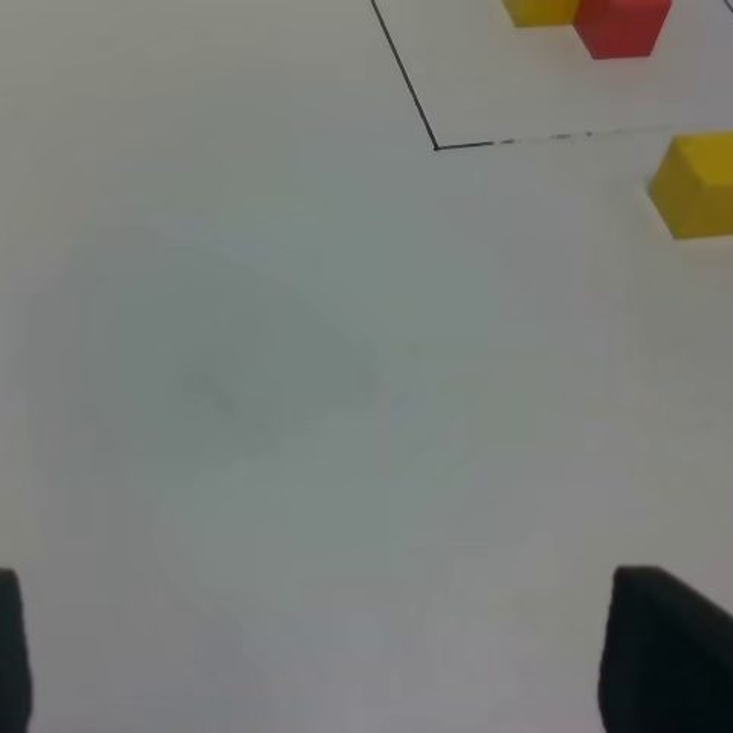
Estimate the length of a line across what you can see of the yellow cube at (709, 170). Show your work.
Real size ≈ 5.3 cm
Edge pixels: (707, 134), (714, 235)
Size in the image = √((714 - 707)² + (235 - 134)²) = 101 px
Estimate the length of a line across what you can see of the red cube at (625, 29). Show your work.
Real size ≈ 5.2 cm
Edge pixels: (576, 29), (660, 29)
Size in the image = 660 - 576 = 84 px
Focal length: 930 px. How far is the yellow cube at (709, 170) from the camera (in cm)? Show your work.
Depth = focal length × real size / size in the image = 930 × 5.3 / 101 = 48.8 cm
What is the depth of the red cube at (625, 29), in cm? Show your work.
Depth = focal length × real size / size in the image = 930 × 5.2 / 84 = 57.6 cm
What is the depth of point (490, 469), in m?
0.414
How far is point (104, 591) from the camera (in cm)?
37.3
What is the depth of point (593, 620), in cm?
37.3
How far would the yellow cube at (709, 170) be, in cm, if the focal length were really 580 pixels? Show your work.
Depth = focal length × real size / size in the image = 580 × 5.3 / 101 = 30.4 cm
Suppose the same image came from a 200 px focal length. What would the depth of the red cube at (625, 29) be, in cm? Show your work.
Depth = focal length × real size / size in the image = 200 × 5.2 / 84 = 12.4 cm
